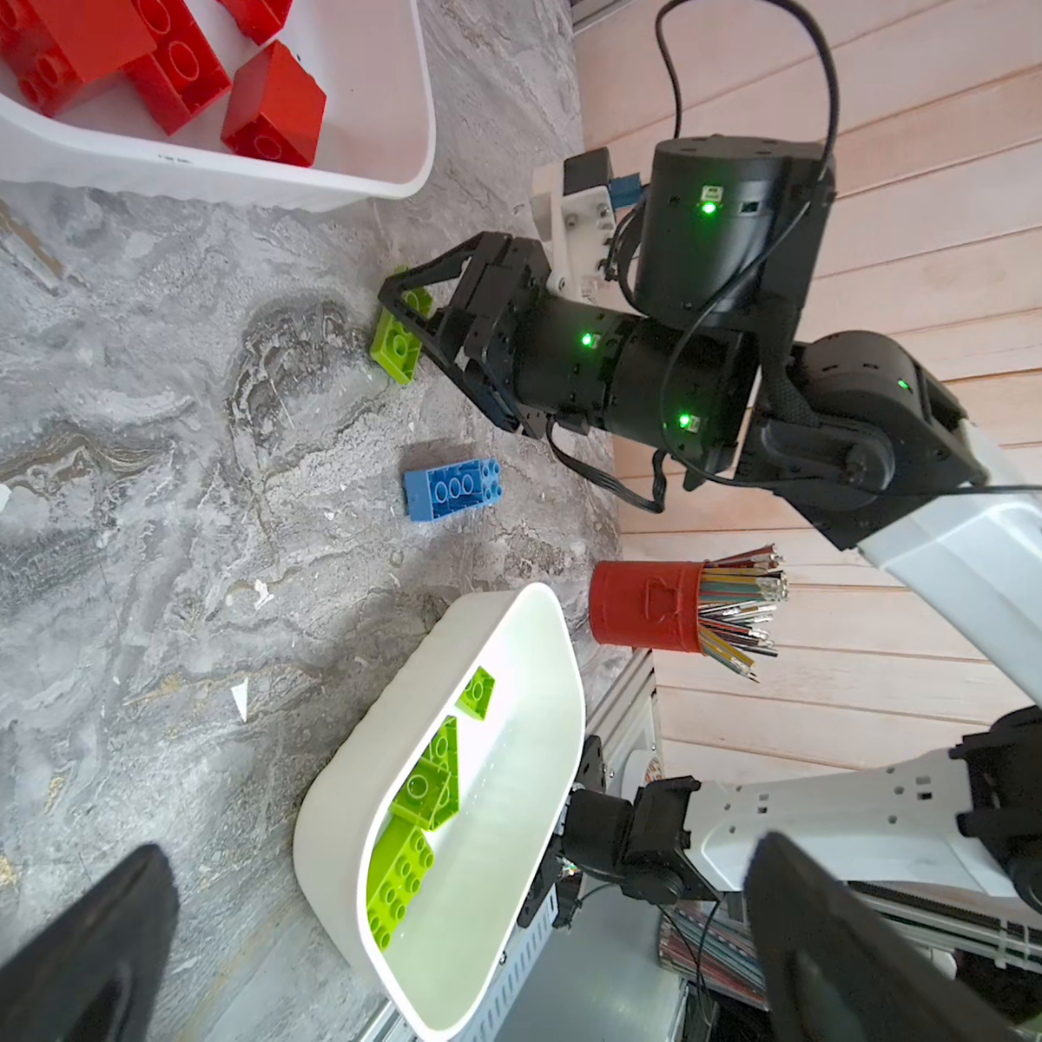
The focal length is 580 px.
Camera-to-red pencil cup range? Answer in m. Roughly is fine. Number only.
0.61

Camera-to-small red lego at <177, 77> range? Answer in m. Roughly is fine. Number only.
0.24

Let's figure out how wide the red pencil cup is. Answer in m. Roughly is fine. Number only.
0.11

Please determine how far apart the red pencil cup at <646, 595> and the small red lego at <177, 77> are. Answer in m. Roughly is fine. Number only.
0.54

